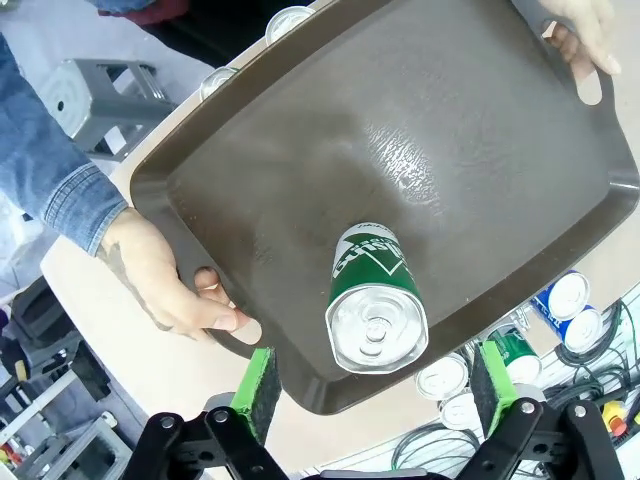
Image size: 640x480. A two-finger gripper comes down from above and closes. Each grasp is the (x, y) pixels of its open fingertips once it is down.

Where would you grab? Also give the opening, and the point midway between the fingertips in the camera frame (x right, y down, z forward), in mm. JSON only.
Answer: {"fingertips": [[313, 309], [439, 297]], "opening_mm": 74, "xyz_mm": [33, 34, 205]}

